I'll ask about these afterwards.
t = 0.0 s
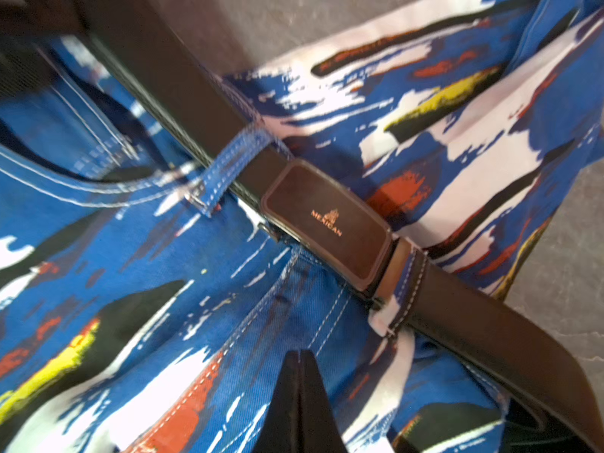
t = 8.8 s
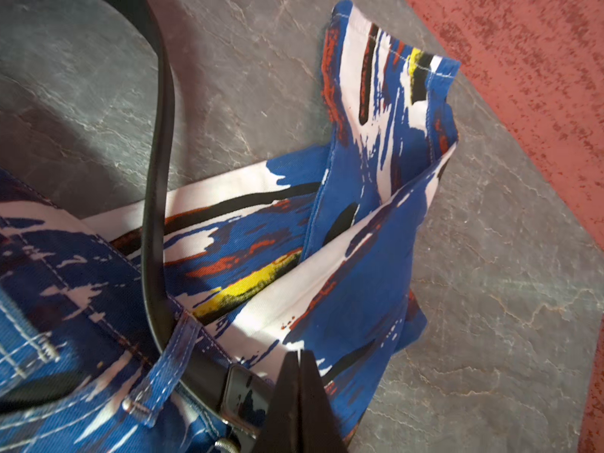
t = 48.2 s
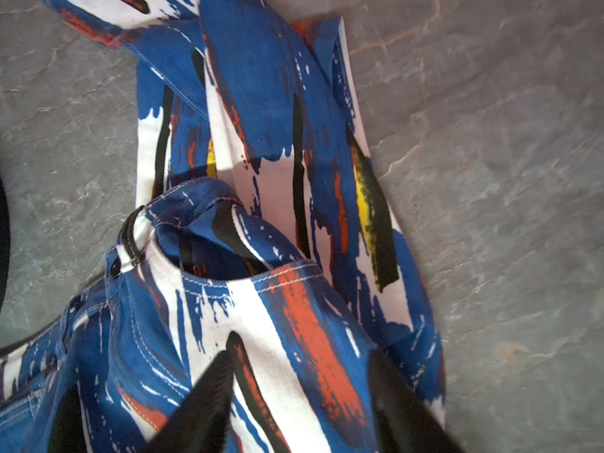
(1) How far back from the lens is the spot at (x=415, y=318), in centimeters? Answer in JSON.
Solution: {"answer_cm": 20.0}
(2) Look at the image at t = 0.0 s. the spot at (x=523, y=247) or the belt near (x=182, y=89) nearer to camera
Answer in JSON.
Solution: {"answer": "belt near (x=182, y=89)"}
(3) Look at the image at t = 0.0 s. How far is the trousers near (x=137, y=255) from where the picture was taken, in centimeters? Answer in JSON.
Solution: {"answer_cm": 12.2}
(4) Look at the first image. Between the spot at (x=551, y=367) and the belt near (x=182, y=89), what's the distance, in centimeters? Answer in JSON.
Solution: {"answer_cm": 23.2}
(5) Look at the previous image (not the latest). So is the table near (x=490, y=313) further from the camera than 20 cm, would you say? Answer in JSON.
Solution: {"answer": true}
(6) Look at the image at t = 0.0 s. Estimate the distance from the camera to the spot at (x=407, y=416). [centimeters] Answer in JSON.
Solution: {"answer_cm": 15.2}
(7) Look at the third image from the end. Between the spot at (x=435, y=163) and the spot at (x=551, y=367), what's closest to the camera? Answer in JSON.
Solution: {"answer": "spot at (x=551, y=367)"}
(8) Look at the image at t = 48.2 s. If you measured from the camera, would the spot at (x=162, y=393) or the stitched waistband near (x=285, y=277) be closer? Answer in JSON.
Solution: {"answer": "stitched waistband near (x=285, y=277)"}
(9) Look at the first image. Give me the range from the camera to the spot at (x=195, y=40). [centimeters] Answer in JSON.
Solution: {"answer_cm": 17.8}
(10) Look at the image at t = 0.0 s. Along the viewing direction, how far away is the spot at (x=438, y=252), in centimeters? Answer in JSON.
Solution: {"answer_cm": 18.4}
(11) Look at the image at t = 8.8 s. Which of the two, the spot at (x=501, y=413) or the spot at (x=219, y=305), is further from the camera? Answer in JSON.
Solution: {"answer": "spot at (x=501, y=413)"}
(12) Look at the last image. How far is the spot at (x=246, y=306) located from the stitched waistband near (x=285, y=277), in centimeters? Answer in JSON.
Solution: {"answer_cm": 3.3}
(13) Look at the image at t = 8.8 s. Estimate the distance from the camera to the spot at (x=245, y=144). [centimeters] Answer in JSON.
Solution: {"answer_cm": 19.6}
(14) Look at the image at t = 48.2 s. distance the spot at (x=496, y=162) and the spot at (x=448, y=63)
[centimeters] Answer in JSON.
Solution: {"answer_cm": 8.7}
